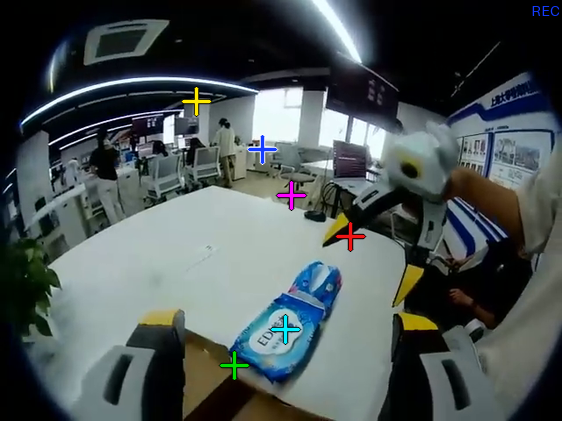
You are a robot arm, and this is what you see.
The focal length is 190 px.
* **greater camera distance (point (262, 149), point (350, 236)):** point (262, 149)
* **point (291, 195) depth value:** 3.29 meters
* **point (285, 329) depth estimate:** 0.30 meters
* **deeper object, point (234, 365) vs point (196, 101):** point (196, 101)
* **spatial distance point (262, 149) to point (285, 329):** 4.57 meters
